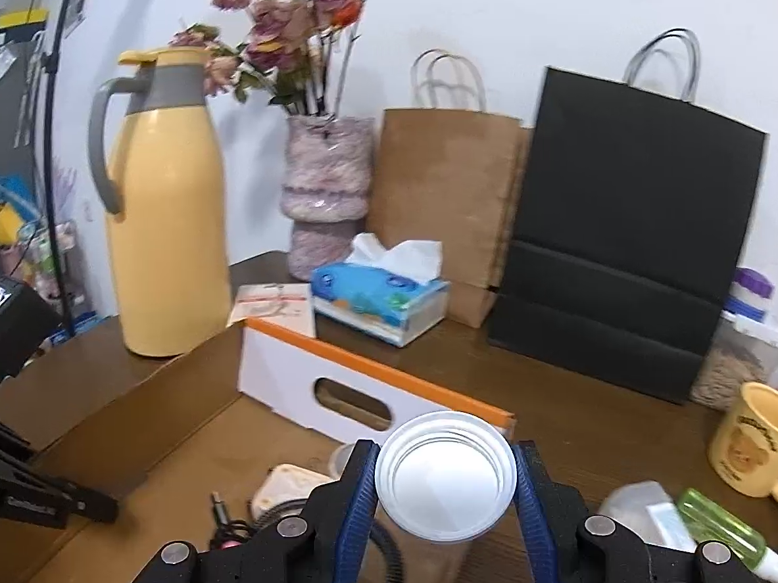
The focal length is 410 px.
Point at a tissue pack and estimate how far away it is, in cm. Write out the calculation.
Pixel: (373, 300)
Edge pixels: (371, 334), (383, 269)
Size in pixels = √((383 − 371)² + (334 − 269)²) = 66 px
Physical size ≈ 7.2 cm
Depth = focal length × physical size / size in pixels = 410 × 7.2 / 66 = 44.7 cm
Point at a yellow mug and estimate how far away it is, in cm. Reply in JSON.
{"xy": [760, 439], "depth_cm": 26.7}
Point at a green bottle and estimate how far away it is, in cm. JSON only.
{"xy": [709, 522], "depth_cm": 22.9}
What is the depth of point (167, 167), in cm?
26.8
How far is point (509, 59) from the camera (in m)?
0.42
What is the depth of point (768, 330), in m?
0.34
